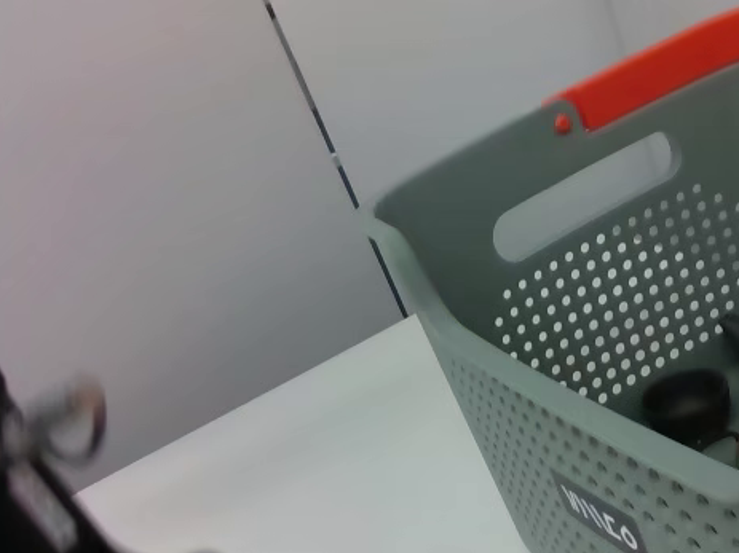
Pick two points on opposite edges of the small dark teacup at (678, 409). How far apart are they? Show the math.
True size ~ 4.7 cm
Opposite edges: (642, 409), (730, 409)
Size in pixels = 730 - 642 = 88 px
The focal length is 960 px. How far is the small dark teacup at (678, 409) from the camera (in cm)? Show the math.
Depth = focal length * true size / size in pixels = 960 * 4.7 / 88 = 51.3 cm
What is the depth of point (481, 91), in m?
0.90
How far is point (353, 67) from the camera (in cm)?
88.8
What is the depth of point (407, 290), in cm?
37.9
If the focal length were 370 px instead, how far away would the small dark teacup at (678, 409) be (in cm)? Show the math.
Depth = focal length * true size / size in pixels = 370 * 4.7 / 88 = 19.8 cm
